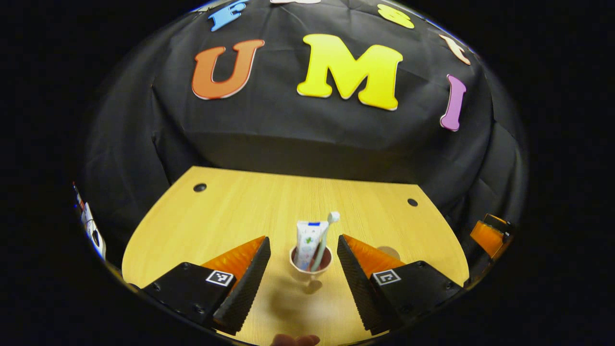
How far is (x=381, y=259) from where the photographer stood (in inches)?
3.61

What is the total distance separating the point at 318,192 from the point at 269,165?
23.7 cm

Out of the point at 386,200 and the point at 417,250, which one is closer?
the point at 417,250

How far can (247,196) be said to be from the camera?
515 millimetres

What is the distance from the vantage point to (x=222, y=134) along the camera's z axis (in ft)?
1.725

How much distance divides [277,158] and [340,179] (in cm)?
29.1

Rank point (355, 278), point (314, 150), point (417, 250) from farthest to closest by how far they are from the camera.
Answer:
point (314, 150), point (417, 250), point (355, 278)

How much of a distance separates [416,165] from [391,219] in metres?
0.363

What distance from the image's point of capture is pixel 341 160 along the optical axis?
0.610 metres

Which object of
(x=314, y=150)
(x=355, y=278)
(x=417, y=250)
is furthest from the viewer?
(x=314, y=150)

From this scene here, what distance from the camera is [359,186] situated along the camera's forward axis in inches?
25.99

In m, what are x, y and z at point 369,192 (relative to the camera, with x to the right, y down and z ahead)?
(0.273, 0.083, 0.630)

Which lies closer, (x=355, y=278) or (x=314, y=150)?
(x=355, y=278)

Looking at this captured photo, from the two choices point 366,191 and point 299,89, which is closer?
point 299,89

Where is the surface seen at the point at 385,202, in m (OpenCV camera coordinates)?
(0.331, 0.128, 0.577)

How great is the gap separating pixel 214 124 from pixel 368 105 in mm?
593

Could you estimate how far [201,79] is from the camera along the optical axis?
0.379 metres

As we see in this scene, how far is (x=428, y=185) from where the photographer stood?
27.86 inches

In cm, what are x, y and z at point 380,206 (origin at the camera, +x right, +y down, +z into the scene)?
(29.5, 13.9, 55.2)

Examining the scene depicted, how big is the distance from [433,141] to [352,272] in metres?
0.782

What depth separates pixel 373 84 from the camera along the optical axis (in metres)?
0.419

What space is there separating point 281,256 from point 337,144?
46.6 cm

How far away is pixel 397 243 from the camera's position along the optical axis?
38.6cm
